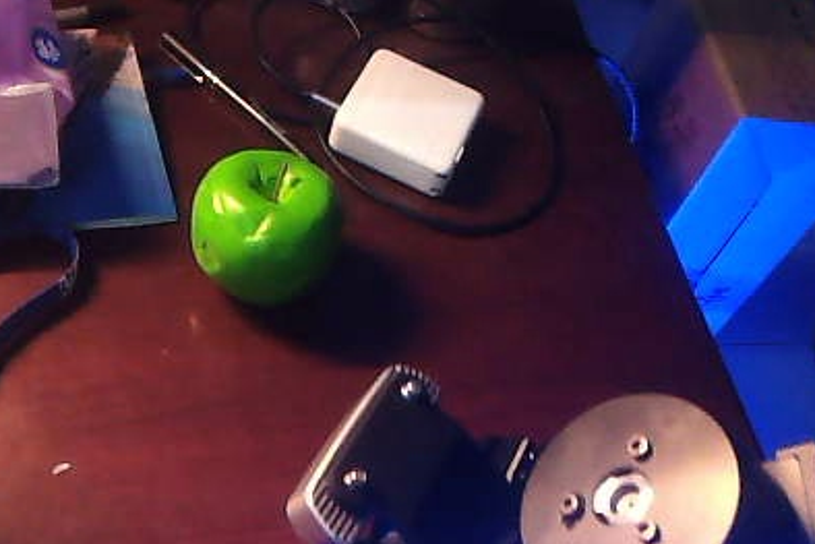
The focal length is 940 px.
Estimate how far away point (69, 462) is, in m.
0.452
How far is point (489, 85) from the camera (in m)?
0.654
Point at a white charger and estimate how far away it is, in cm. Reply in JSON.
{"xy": [404, 123], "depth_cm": 57.6}
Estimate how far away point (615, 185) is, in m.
0.624
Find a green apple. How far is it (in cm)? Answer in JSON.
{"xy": [265, 218], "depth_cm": 46.5}
